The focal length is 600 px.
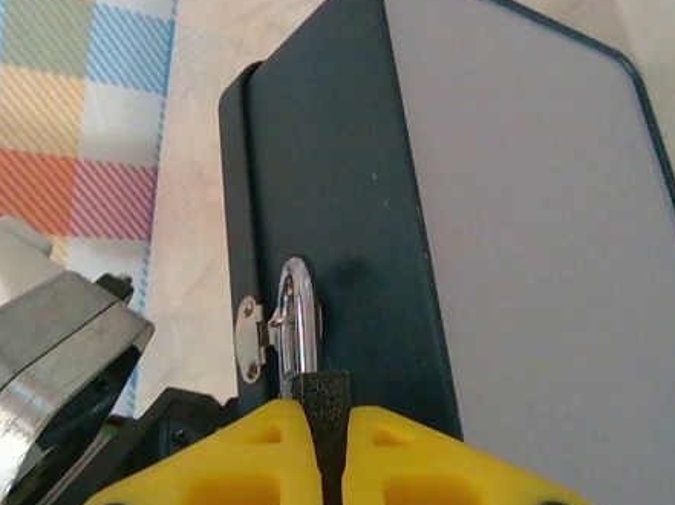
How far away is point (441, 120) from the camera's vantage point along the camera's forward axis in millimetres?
132

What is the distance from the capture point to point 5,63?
0.596 metres

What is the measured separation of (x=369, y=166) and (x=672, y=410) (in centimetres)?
9.9

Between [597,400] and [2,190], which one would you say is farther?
[2,190]

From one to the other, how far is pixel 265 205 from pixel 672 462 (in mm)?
118

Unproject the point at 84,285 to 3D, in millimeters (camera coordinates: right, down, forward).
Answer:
(-53, 7, 124)

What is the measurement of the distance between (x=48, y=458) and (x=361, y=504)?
77 millimetres

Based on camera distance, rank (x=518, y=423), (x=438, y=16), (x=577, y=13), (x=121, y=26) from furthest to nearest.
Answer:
(x=121, y=26)
(x=577, y=13)
(x=438, y=16)
(x=518, y=423)

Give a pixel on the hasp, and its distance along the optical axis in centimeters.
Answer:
[250,340], 15.8 centimeters

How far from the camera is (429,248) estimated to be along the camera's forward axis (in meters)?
0.118

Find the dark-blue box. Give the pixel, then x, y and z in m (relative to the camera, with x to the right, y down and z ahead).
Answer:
[329,164], at (-0.002, -0.021, 0.142)

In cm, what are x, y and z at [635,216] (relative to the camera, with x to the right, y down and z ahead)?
(8.6, -1.1, 17.4)

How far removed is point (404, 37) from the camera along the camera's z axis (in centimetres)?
13.3

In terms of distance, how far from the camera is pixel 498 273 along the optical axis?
0.129 meters

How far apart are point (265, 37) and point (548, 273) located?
368 millimetres

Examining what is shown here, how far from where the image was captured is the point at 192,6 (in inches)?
23.19

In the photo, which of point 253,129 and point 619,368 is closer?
point 619,368

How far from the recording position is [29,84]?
61.2 centimetres

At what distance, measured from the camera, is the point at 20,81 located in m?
0.607
